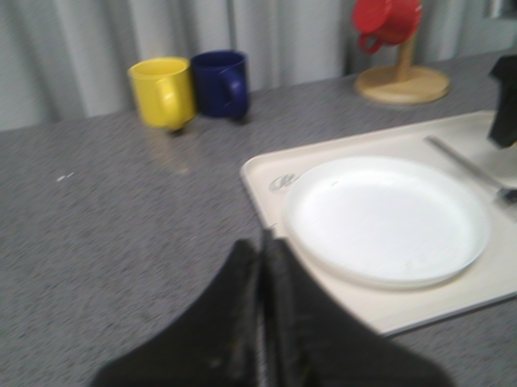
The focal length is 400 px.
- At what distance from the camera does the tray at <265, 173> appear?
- 480 millimetres
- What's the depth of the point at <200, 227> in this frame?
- 407 millimetres
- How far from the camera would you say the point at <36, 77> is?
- 631 millimetres
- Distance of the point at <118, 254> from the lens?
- 382 millimetres
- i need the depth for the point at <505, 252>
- 351 millimetres
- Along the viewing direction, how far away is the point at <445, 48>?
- 759 millimetres
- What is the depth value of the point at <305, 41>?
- 683 millimetres
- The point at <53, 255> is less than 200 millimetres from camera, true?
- no
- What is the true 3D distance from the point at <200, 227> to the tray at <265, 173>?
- 114 millimetres
